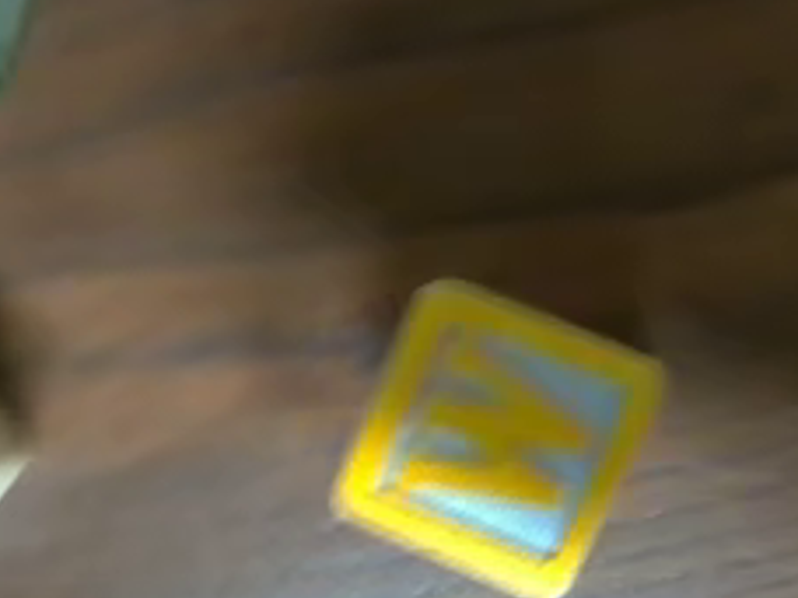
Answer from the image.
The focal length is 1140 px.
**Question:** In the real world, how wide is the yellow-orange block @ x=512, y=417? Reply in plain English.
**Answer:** Edge to edge, the yellow-orange block @ x=512, y=417 spans 0.029 m.

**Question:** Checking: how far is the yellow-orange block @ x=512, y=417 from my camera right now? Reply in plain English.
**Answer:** Along the camera's viewing axis, the yellow-orange block @ x=512, y=417 is 0.131 m out.

